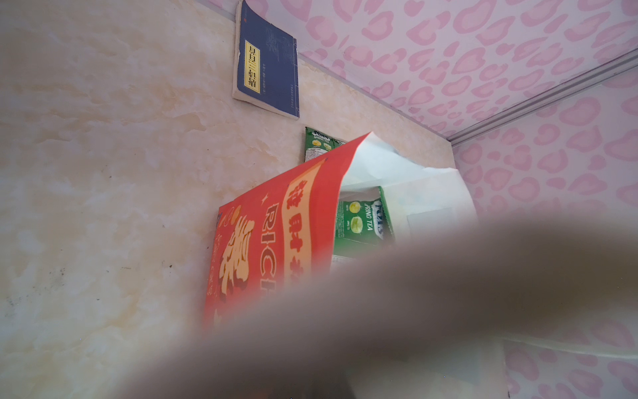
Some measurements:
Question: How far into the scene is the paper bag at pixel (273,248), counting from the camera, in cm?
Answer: 12.0 centimeters

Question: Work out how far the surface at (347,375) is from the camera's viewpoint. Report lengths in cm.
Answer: 6.4 centimeters

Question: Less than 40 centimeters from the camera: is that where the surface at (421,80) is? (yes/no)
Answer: No

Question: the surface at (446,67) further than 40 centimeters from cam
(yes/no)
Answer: Yes

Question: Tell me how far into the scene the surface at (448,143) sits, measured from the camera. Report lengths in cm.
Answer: 82.3 centimeters

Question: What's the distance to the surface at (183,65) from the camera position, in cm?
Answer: 35.0 centimeters

